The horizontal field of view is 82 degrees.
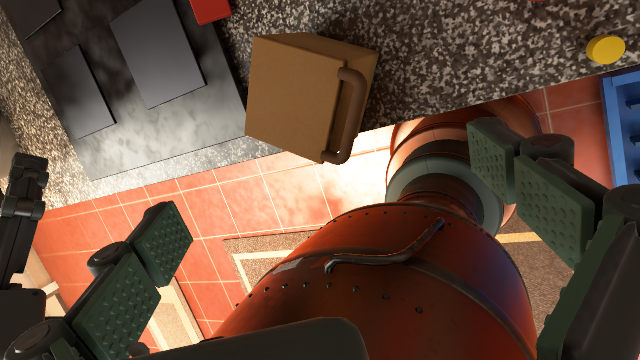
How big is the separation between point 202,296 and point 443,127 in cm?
222.5

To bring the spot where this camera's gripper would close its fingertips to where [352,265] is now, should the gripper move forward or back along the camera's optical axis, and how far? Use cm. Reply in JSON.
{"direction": "forward", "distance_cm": 24.2}

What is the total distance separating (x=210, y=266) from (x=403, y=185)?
1862 millimetres

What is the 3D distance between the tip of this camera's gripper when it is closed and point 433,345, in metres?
0.226

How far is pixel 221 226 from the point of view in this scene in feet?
7.417

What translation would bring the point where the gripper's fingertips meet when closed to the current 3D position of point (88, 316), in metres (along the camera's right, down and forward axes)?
(-0.071, 0.039, -0.060)

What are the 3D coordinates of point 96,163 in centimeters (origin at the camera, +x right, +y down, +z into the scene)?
(-56.7, -4.2, 93.2)

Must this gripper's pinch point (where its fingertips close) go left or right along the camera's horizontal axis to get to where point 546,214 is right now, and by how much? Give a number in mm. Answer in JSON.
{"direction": "right", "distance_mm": 68}

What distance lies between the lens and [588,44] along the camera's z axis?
1.423 feet

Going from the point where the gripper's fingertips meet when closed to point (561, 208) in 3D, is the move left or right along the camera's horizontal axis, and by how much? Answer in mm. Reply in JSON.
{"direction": "right", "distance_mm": 67}

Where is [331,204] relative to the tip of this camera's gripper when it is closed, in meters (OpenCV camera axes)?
(0.058, 0.120, 1.668)

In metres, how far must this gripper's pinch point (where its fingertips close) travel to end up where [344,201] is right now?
1.636

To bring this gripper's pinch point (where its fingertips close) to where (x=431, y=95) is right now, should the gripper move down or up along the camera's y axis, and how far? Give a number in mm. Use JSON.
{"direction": "up", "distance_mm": 126}

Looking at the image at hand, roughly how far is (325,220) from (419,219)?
1.392m

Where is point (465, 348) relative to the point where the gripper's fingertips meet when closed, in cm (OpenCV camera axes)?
(13.0, 14.8, 15.5)

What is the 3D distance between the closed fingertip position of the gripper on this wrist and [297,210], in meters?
1.790

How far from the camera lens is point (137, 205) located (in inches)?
100.87

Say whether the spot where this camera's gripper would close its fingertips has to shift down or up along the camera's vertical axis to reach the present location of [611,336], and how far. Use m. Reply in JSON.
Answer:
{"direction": "down", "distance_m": 0.027}

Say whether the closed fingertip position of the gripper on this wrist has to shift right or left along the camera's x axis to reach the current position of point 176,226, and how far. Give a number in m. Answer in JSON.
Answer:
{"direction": "left", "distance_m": 0.067}

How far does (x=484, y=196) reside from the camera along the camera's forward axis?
2.872 feet
